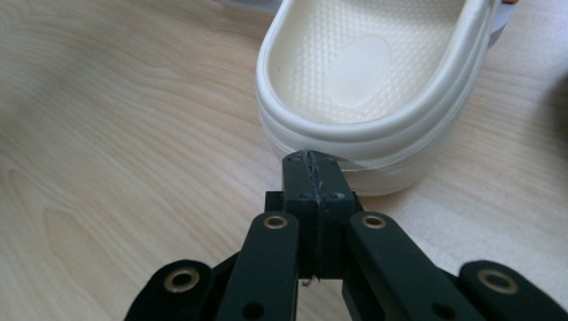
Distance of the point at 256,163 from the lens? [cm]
I'd estimate 17.0 cm.
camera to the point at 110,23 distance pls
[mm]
Close to 272 mm.
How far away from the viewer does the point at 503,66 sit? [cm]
Close to 15.7 cm.
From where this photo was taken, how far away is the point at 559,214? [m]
Close to 0.123 m.
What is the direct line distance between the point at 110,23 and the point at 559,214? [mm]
Straight line: 352 mm.
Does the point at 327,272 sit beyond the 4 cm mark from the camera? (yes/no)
yes
